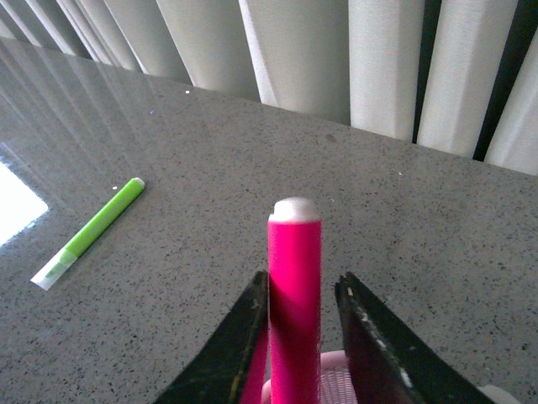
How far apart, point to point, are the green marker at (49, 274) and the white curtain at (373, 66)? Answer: 0.327 meters
